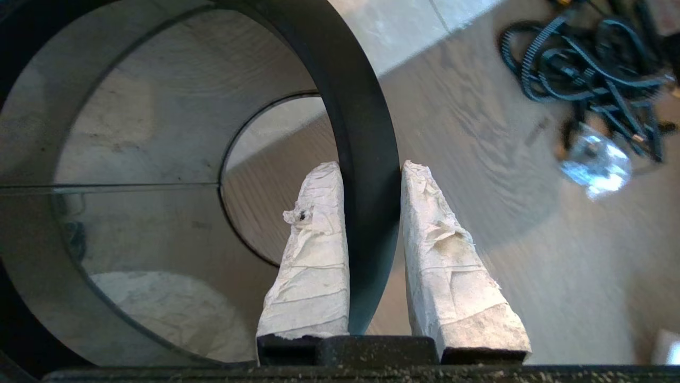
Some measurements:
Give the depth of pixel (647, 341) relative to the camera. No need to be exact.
Roughly 96 centimetres.
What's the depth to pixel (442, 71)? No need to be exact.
78 centimetres or so.
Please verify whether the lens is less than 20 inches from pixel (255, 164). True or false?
false
